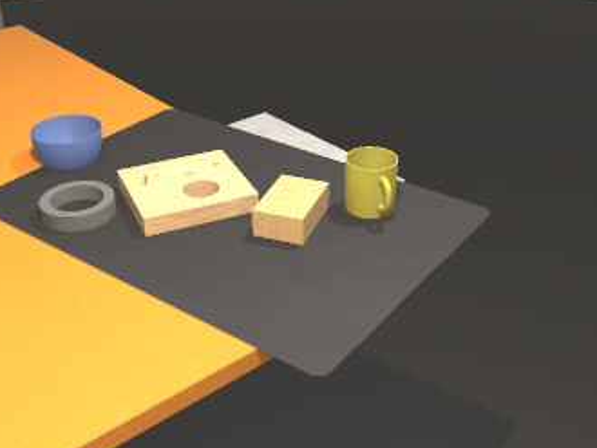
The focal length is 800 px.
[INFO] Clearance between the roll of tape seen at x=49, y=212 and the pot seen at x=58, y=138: 8 cm
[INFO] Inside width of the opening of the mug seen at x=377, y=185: 7 cm
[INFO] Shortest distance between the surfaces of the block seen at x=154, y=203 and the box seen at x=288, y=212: 2 cm
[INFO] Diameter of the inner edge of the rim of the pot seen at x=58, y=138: 11 cm
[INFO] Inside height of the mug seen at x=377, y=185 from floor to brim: 7 cm
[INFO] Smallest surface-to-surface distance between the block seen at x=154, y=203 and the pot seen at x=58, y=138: 9 cm
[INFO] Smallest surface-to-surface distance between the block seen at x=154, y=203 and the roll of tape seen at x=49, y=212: 2 cm
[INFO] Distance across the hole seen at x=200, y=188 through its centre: 5 cm
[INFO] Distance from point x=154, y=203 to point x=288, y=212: 20 cm
